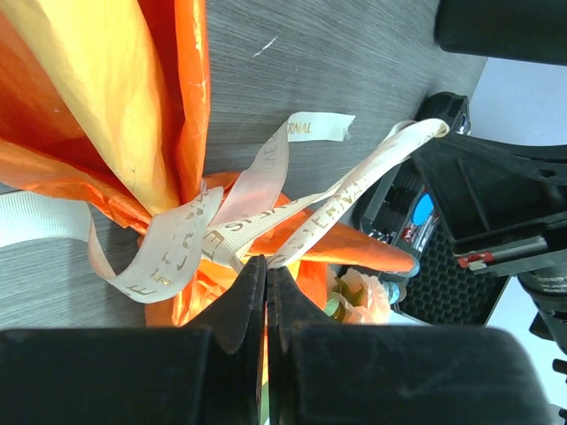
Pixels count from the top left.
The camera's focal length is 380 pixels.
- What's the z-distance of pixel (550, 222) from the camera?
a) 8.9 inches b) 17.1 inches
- a
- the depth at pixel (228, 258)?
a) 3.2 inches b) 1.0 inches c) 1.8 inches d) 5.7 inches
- d
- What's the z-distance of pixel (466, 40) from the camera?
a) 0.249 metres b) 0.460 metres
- b
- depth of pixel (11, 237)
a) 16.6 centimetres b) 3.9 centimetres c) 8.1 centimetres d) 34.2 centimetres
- a
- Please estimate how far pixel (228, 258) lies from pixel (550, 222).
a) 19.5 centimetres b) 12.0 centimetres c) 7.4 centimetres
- a
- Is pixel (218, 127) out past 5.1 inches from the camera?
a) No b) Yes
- b
